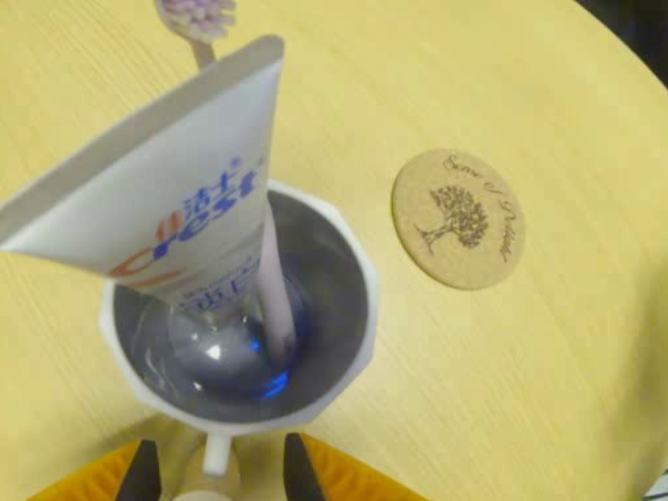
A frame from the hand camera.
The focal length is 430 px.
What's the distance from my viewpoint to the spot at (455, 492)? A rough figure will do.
20 cm
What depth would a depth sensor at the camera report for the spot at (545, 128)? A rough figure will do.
31 cm
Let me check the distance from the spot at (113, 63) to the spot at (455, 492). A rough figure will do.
39 cm
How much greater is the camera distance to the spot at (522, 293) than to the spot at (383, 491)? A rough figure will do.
14 cm
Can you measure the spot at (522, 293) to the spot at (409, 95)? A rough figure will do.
17 cm
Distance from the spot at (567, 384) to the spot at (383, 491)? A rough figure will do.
20 cm
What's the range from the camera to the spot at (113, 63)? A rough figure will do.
25 cm
